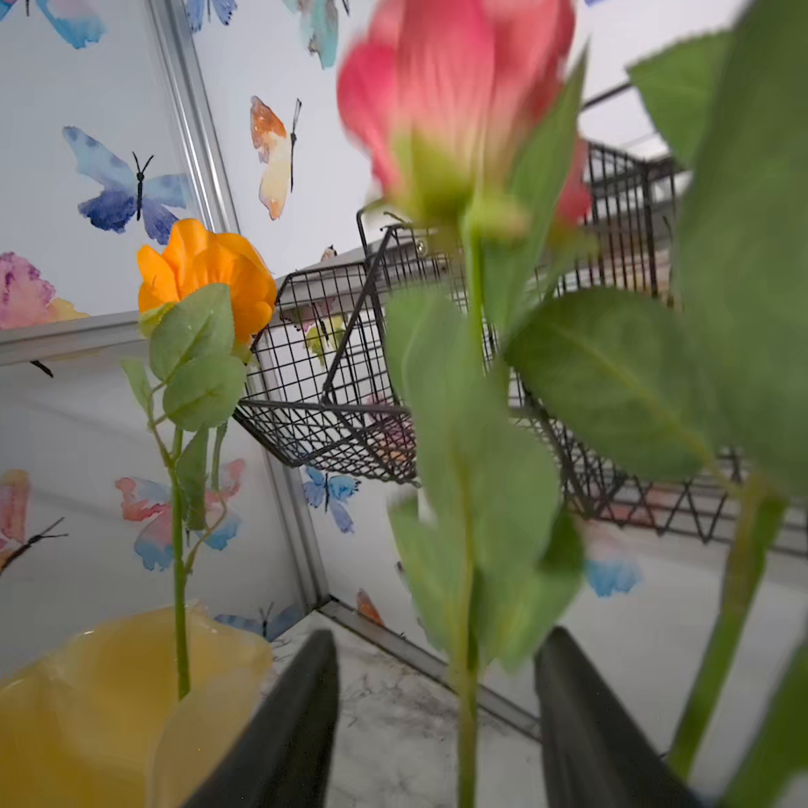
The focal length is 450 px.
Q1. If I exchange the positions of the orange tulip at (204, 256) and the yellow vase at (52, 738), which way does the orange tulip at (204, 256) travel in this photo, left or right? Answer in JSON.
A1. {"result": "left"}

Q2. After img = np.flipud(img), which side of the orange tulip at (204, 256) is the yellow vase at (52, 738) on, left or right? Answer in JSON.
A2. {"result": "left"}

